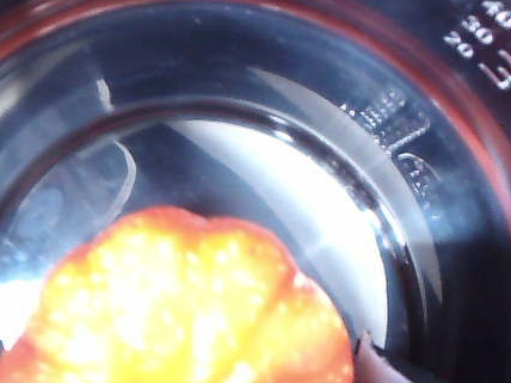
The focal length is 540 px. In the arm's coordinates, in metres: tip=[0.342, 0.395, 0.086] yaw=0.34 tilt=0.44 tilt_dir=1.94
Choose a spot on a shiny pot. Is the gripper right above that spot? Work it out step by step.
Shiny pot: at (460, 203)
Spot straight below the gripper: (182, 352)
Error right in the picture ≈ 0.077 m
Error up in the picture ≈ 0.041 m
Picture right, in the arm's axes = (cos(yaw), sin(yaw)) = (cos(0.34), sin(0.34)) = (0.943, 0.333)
Picture up, in the arm's axes = (-sin(yaw), cos(yaw)) = (-0.333, 0.943)
Move = error right · picture right + error up · picture up = 0.077 · (0.943, 0.333) + 0.041 · (-0.333, 0.943) = (0.059, 0.064) m
New position = tip + move = (0.342, 0.395) + (0.059, 0.064) = (0.401, 0.459) m
Length of the move = √(0.059² + 0.064²) = 0.087 m
Lined up (within 0.02 m)? 0.087 ≥ 0.02, so no
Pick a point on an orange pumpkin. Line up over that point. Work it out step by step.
Orange pumpkin: at (151, 323)
Spot straight below the gripper: (182, 352)
Error right in the picture ≈ -0.006 m
Error up in the picture ≈ 0.011 m
Picture right, in the arm's axes = (cos(yaw), sin(yaw)) = (cos(0.34), sin(0.34)) = (0.943, 0.333)
Picture up, in the arm's axes = (-sin(yaw), cos(yaw)) = (-0.333, 0.943)
Move = error right · picture right + error up · picture up = -0.006 · (0.943, 0.333) + 0.011 · (-0.333, 0.943) = (-0.009, 0.008) m
New position = tip + move = (0.342, 0.395) + (-0.009, 0.008) = (0.333, 0.403) m
Length of the move = √((-0.009)² + 0.008²) = 0.012 m
Lined up to begin with (within 0.02 m)? 0.012 < 0.02, so yes
